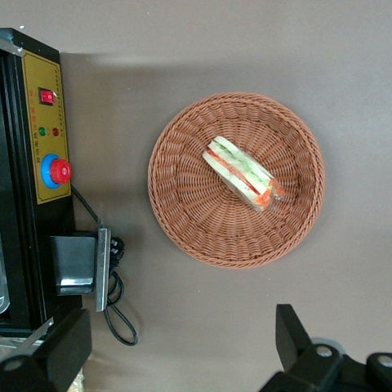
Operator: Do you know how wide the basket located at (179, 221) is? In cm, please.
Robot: 29.0 centimeters.
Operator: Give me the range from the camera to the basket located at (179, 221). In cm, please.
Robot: 56.5 centimeters.
